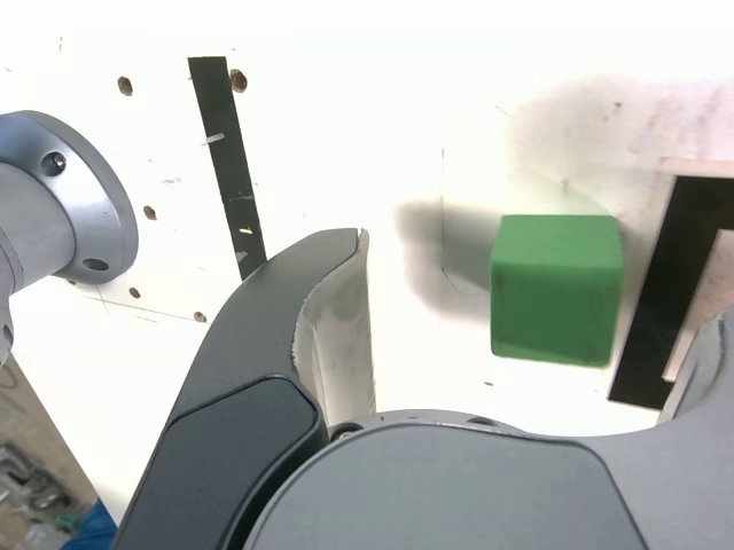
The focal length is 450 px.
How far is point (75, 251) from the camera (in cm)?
25.8
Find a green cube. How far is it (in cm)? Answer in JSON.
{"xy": [556, 266], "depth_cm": 14.1}
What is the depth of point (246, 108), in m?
0.195
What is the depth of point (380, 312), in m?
0.227
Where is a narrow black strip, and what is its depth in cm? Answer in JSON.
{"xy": [210, 75], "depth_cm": 19.3}
